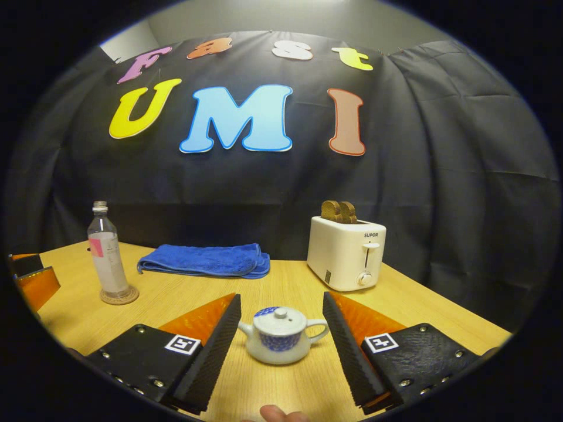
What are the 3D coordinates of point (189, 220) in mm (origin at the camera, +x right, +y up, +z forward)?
(-289, -33, 537)

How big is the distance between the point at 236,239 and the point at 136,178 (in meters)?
0.430

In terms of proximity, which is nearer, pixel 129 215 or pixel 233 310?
pixel 233 310

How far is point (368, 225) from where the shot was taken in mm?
372

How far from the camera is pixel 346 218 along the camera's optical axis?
433 mm

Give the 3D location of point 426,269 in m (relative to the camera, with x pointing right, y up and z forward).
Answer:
(0.510, -0.231, 0.484)

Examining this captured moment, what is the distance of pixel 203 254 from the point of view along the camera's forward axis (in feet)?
1.617

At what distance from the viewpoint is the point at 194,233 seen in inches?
21.46

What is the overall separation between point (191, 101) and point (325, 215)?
61.5 centimetres

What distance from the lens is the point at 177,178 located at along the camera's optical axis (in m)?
0.512

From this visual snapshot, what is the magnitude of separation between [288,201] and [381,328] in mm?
503

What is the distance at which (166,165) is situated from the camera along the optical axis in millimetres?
501

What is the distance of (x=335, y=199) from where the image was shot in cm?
58.8

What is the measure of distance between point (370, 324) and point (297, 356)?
141 millimetres

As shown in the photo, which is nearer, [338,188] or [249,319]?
[249,319]

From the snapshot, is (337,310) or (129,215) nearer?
(337,310)

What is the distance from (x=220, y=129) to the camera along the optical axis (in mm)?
511
